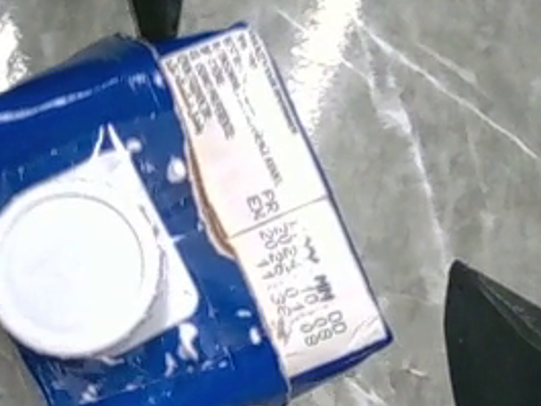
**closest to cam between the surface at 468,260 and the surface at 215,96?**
the surface at 215,96

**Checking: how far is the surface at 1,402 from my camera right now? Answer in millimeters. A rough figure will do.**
347 millimetres

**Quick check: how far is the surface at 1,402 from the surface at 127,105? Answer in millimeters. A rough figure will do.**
248 millimetres

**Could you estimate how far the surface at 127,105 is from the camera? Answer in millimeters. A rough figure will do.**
142 millimetres

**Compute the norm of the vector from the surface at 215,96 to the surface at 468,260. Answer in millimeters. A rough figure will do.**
276 millimetres

